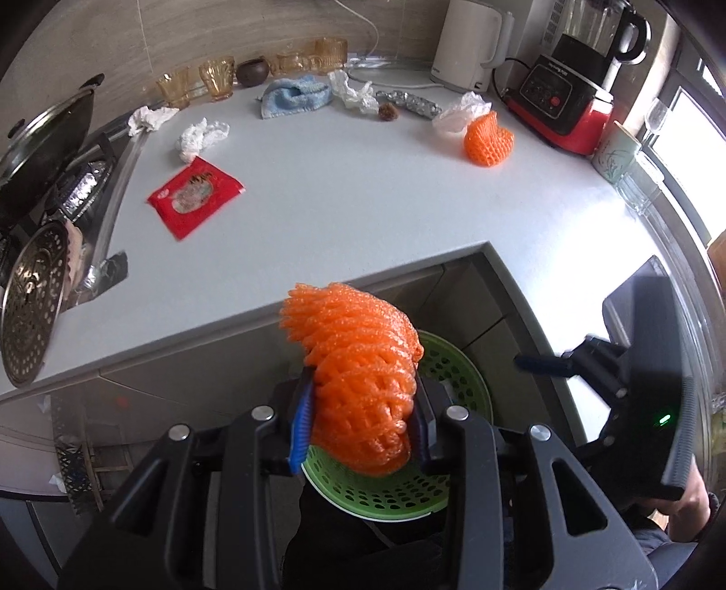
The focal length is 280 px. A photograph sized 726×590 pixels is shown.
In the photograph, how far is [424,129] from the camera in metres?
0.369

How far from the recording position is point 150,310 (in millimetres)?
205

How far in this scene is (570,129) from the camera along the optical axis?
1.190 feet

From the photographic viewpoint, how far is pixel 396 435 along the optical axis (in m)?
0.082

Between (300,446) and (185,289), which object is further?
(185,289)

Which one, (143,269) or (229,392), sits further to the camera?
(229,392)

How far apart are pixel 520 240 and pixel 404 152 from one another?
18.4 centimetres

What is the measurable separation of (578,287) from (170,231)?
1.516ft

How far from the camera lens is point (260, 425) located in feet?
0.227

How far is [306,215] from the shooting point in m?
0.264

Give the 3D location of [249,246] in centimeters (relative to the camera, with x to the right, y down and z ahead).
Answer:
(-10.0, -4.6, 24.3)

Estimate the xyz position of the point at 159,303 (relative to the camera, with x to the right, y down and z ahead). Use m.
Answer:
(-0.182, 0.007, 0.209)

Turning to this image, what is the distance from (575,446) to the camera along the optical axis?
0.609 ft

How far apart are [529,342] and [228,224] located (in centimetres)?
33.2

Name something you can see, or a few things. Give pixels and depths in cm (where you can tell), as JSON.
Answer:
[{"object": "green perforated bin", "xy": [458, 376], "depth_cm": 38.7}, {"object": "kettle", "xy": [468, 41]}, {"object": "blue cloth", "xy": [295, 95], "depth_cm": 36.6}, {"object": "orange foam net", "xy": [359, 376]}, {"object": "white counter", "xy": [340, 189], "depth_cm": 28.4}, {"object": "stove", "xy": [83, 189]}]

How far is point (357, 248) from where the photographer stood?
249mm

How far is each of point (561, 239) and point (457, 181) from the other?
15.7cm

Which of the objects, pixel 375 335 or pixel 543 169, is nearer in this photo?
pixel 375 335
